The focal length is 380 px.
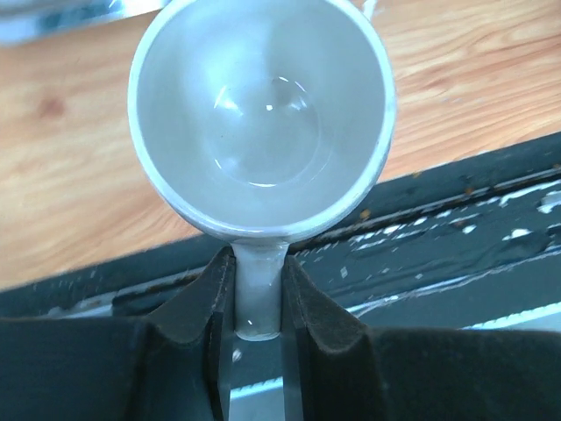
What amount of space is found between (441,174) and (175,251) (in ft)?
0.70

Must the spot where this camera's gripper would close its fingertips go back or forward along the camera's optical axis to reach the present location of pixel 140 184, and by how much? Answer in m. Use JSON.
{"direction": "forward", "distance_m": 0.116}

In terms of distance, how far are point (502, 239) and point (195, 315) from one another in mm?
306

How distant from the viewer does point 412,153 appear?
27.9 centimetres

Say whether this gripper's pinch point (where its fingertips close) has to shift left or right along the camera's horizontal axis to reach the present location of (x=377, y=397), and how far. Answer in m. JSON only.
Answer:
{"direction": "right", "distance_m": 0.018}

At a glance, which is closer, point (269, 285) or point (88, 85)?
point (269, 285)

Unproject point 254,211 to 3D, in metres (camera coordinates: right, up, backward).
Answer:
(-0.009, 0.000, -0.136)

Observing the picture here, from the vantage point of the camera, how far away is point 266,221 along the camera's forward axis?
0.423 feet

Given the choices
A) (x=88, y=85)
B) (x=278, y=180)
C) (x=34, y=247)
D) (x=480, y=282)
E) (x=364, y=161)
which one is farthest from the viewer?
(x=480, y=282)

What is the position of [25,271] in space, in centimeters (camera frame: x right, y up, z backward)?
(-19.7, -4.7, -28.0)

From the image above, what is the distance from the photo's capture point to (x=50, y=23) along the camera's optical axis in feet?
0.70

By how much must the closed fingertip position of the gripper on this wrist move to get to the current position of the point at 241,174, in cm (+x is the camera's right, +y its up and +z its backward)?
(-0.8, 3.5, -1.0)

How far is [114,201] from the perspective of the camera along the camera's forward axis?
0.27 meters

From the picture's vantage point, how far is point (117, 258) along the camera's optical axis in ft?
0.94

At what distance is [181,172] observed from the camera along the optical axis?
0.13 m

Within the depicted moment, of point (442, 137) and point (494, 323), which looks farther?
point (494, 323)

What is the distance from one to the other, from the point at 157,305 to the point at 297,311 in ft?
0.81

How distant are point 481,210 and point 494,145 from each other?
0.172 ft

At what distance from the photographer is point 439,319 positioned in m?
0.34

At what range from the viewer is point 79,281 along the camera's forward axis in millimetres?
293

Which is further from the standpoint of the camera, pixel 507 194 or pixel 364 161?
pixel 507 194

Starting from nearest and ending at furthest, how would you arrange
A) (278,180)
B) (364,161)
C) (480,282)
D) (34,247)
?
(364,161), (278,180), (34,247), (480,282)

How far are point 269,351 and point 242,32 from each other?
266 millimetres

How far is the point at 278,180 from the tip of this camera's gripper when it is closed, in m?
0.03

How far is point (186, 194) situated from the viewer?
12.4cm

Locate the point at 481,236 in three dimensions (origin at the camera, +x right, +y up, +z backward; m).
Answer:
(0.162, -0.021, -0.312)

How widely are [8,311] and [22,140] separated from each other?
153 mm
